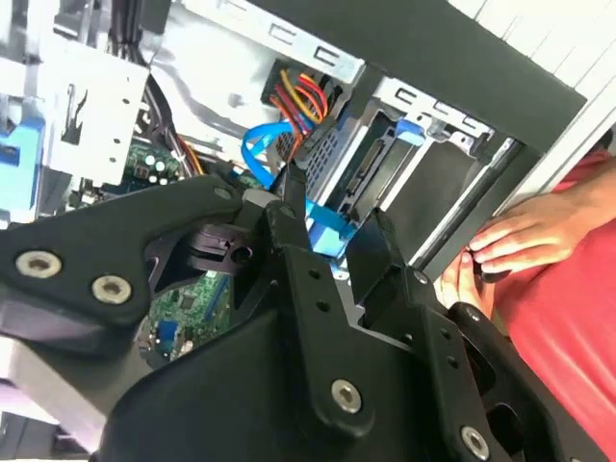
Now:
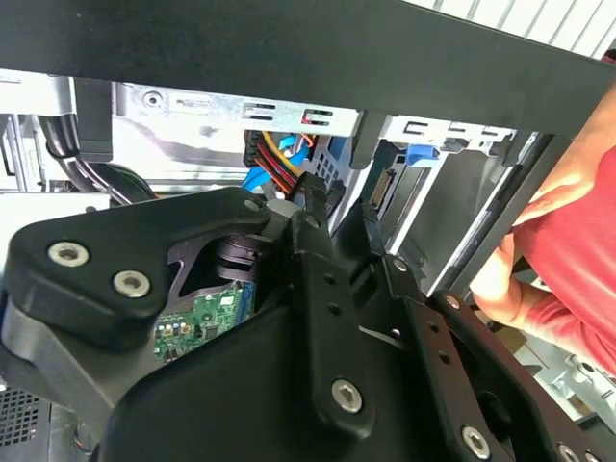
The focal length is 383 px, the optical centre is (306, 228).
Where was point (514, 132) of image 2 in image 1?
[491, 132]
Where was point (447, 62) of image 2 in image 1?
[438, 40]
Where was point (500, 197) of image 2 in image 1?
[472, 196]
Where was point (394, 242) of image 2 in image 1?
hidden
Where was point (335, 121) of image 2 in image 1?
[340, 65]
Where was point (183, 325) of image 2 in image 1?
hidden
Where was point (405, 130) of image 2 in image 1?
[396, 95]
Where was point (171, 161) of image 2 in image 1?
[196, 120]
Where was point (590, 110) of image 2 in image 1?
[558, 132]
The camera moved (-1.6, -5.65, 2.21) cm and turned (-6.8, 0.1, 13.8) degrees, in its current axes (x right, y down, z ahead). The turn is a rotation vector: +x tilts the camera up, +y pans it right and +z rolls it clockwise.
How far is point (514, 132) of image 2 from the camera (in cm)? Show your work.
Same point in image 1: (491, 132)
Lens distortion: small
Corrected for the turn = (491, 132) rotated by (6.8, -0.1, -13.8) degrees = (463, 39)
Shift in y = 39 - 132 = -93 px
Pixels from centre = 39 - 228 = -189 px
Depth = (focal length * move down - pixels from centre * move ahead) / shift = (383 * (-5.65) - (-189) * 2.21) / (-93) = (-2163.95 - (-417.69)) / (-93) = -1746.26 / (-93) = 18.8 cm
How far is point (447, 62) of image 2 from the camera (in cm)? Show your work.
Same point in image 1: (438, 40)
Lens distortion: small
Corrected for the turn = (438, 40) rotated by (6.8, -0.1, -13.8) degrees = (389, -49)
Shift in y = -49 - 62 = -111 px
Pixels from centre = -49 - 228 = -277 px
Depth = (focal length * move down - pixels from centre * move ahead) / shift = (383 * (-5.65) - (-277) * 2.21) / (-111) = (-2163.95 - (-612.17)) / (-111) = -1551.78 / (-111) = 14.0 cm
